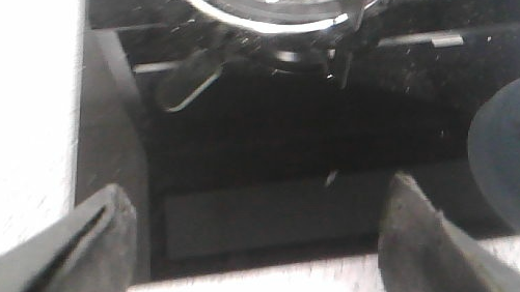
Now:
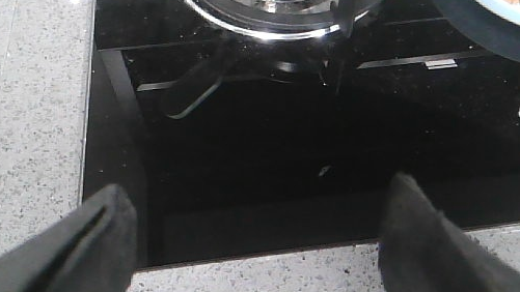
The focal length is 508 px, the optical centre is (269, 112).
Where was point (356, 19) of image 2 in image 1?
[365, 8]
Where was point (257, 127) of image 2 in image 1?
[259, 127]
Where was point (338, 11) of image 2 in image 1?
[346, 2]
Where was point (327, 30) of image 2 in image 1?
[333, 21]
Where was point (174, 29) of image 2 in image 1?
[169, 19]
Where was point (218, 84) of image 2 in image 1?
[217, 76]
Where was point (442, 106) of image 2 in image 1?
[457, 102]
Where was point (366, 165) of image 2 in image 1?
[375, 168]
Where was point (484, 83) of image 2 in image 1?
[501, 77]
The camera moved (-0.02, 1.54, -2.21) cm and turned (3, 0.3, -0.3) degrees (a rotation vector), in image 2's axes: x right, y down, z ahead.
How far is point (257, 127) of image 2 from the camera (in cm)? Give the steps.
In image 1: (259, 127)
Lens distortion: small
Corrected for the turn = (259, 127) rotated by (-3, -0.3, 0.3) degrees = (256, 154)
Parallax in y = 154 - 127 = 27 px
Pixels from centre = 154 - 112 = 42 px
Depth = (focal length * move down - pixels from centre * move ahead) / parallax = (508 * 1.54 - 42 * (-2.21)) / 27 = (782.32 - (-92.82)) / 27 = 875.14 / 27 = 32.4 cm
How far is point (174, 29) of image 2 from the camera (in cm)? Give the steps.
In image 1: (169, 19)
Lens distortion: small
Corrected for the turn = (169, 19) rotated by (-3, -0.3, 0.3) degrees = (167, 46)
Parallax in y = 46 - 29 = 17 px
Pixels from centre = 46 - 112 = -66 px
Depth = (focal length * move down - pixels from centre * move ahead) / parallax = (508 * 1.54 - (-66) * (-2.21)) / 17 = (782.32 - 145.86) / 17 = 636.46 / 17 = 37.4 cm
